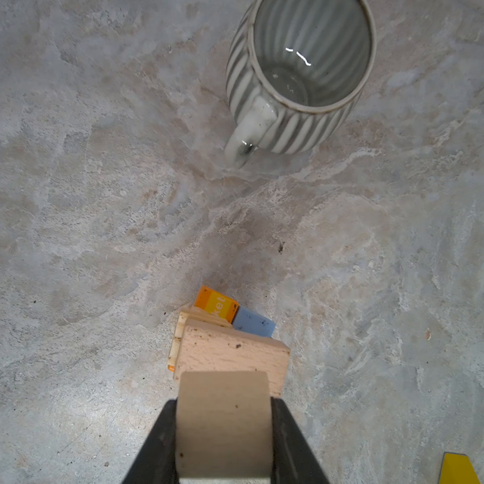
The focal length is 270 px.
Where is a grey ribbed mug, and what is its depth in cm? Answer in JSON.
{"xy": [301, 56], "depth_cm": 21.3}
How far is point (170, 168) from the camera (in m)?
0.239
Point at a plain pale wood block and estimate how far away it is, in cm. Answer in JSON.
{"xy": [215, 348], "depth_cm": 14.3}
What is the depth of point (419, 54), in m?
0.268
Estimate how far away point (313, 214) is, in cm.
25.8
